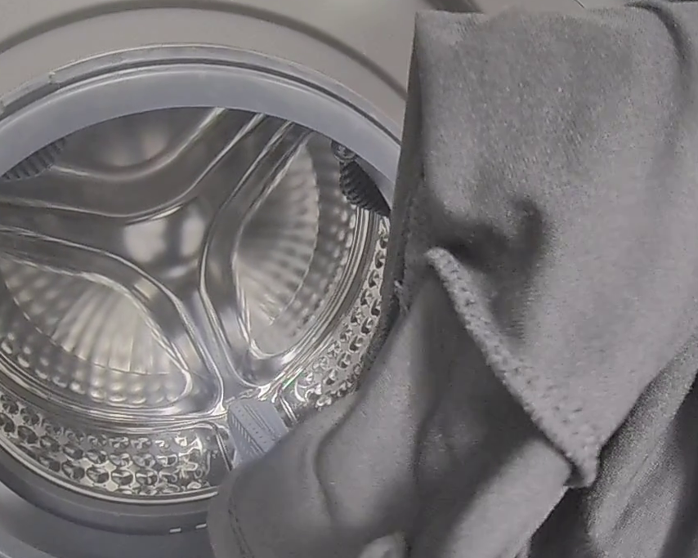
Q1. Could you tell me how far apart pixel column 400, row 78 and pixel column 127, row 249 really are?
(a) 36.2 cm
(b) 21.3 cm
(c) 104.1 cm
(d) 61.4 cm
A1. (a)

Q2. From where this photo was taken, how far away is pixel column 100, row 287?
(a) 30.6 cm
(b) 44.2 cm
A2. (b)

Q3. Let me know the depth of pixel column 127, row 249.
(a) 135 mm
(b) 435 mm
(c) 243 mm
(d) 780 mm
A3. (b)

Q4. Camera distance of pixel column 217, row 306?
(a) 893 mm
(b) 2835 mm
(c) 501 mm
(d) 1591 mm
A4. (c)

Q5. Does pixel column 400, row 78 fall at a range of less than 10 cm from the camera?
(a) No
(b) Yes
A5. (a)

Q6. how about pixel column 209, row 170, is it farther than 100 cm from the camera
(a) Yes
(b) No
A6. (b)

